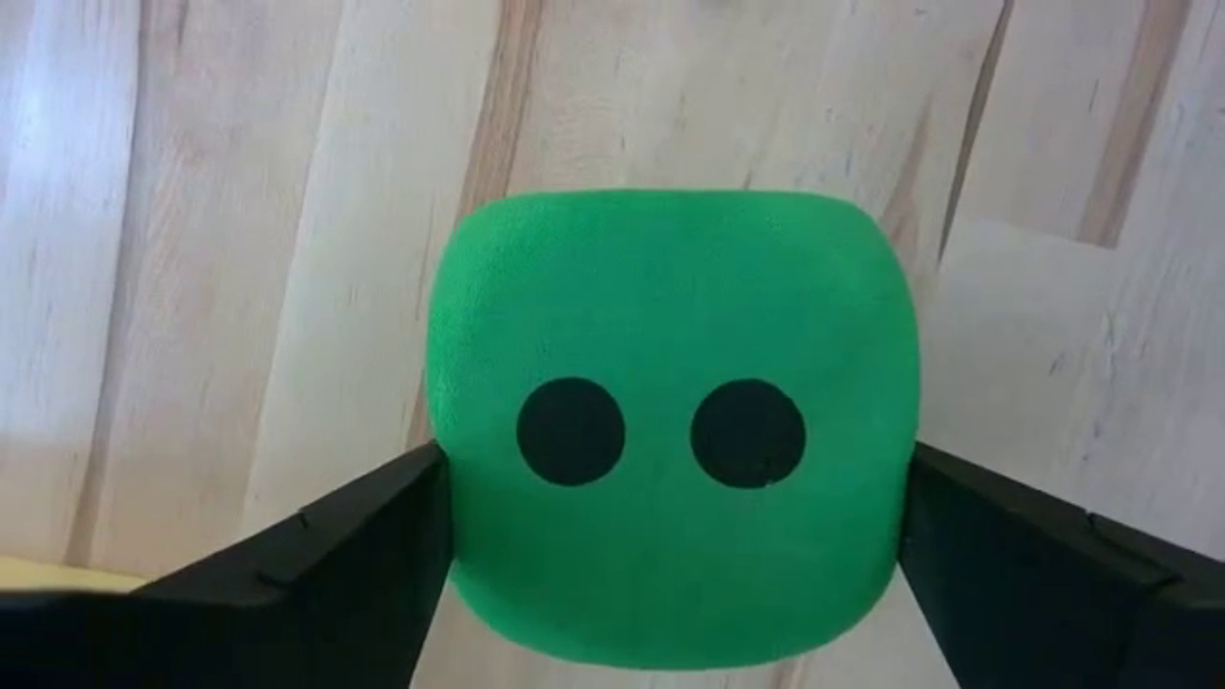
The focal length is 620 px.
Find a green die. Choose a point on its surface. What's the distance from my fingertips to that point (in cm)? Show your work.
Where the fingertips would meet: at (675, 458), depth ≈ 11.0 cm
Green die: at (674, 356), depth ≈ 9.3 cm
Forward = object depth - fingertip depth = 9.3 - 11.0 = -1.7 cm
Right of the fingertips ≈ -0.2 cm
Down from the fingertips ≈ -1.8 cm
Total distance = sqrt(forward^2 + right^2 + down^2) = sqrt((-1.7)^2 + (-0.2)^2 + (-1.8)^2) = 2.5 cm
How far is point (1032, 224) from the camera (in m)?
0.164
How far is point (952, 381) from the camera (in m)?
0.168
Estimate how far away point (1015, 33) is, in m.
0.161
